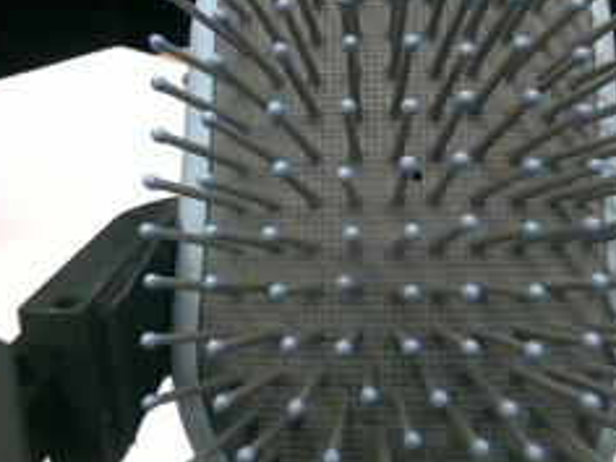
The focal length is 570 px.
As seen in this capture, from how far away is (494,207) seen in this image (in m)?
0.082

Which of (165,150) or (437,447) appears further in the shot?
(165,150)

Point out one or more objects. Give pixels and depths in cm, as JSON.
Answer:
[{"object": "hairbrush", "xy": [405, 220], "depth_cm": 8.2}]

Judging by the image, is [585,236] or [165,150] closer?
[585,236]

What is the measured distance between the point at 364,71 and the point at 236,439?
0.057 metres

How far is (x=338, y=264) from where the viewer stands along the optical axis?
82 mm

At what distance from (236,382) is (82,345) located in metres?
0.024

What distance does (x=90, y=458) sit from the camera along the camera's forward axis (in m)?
0.072

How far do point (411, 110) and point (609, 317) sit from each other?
0.042 metres

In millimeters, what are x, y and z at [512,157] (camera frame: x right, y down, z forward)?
(30, -11, 82)

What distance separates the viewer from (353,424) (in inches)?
3.11

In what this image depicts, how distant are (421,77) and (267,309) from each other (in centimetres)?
4.2

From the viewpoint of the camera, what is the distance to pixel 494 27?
0.256 feet

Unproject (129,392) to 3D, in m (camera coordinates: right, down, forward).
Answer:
(-0.023, 0.021, 0.074)

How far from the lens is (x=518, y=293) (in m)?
0.075

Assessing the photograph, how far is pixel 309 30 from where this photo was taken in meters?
0.085

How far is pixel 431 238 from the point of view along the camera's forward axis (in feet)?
0.266
